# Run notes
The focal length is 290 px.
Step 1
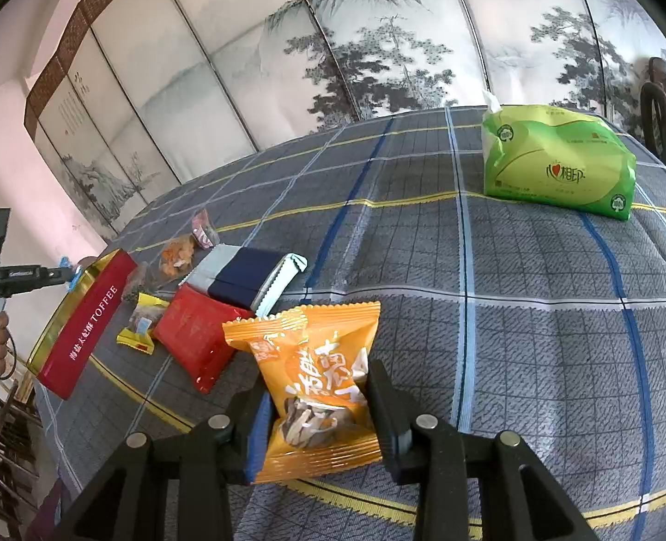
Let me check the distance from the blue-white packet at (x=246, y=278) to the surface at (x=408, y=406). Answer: 15.2 centimetres
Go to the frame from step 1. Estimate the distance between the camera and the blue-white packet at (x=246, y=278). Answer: 20.2 centimetres
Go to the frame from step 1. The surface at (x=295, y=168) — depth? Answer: 40.8 centimetres
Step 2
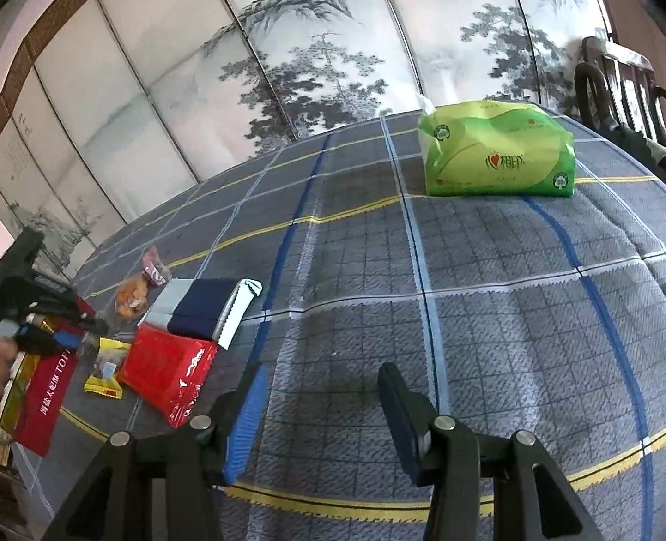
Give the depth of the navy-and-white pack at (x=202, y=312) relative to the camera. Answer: 18.8 centimetres
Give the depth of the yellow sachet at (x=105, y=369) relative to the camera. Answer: 17.1 centimetres
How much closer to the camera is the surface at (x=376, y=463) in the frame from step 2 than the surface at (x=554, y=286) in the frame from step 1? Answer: 2.8 centimetres
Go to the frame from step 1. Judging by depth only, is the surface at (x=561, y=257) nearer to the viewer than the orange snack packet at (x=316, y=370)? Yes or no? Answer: no
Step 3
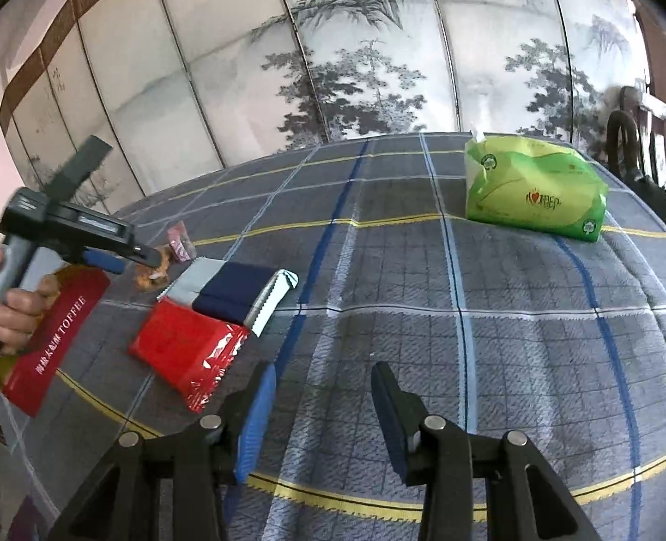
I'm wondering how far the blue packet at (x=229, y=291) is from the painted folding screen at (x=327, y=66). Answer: 92.5 centimetres
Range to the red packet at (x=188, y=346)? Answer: 16.1 centimetres
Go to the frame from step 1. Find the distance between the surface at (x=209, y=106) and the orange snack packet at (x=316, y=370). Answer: 129.5 centimetres
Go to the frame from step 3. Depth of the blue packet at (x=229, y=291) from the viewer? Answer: 19.6 centimetres
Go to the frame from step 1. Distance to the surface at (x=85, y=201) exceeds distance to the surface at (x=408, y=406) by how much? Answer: 145.5 centimetres
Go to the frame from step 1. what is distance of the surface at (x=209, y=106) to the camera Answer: 100.6 centimetres
